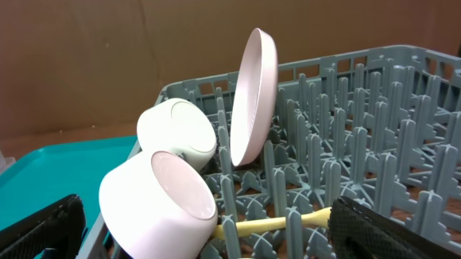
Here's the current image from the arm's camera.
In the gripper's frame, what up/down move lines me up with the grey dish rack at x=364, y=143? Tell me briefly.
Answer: The gripper should go 0.080 meters down.
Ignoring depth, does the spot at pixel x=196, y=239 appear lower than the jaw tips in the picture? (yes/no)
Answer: Yes.
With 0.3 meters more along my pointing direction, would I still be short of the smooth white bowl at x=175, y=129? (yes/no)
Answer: No
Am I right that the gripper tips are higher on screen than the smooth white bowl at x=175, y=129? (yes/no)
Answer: No.
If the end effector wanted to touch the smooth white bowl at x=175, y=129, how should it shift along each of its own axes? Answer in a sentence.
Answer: The gripper should go 0.040 meters left, 0.079 meters down and 0.215 meters forward.
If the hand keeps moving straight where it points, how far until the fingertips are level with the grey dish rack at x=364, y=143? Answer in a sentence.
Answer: To be level with the grey dish rack at x=364, y=143, the gripper must still advance 0.183 meters.
